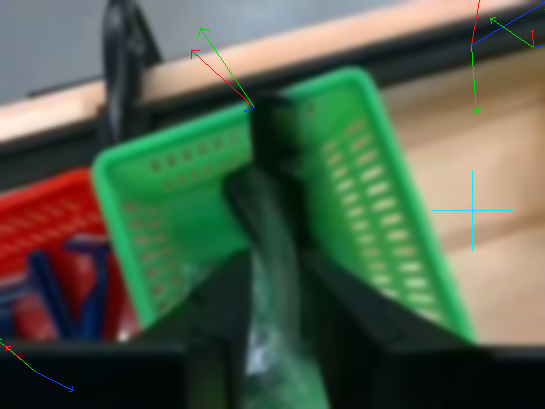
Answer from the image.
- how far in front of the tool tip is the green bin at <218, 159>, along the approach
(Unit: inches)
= 2.7
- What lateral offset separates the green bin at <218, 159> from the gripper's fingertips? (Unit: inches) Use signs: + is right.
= -0.9
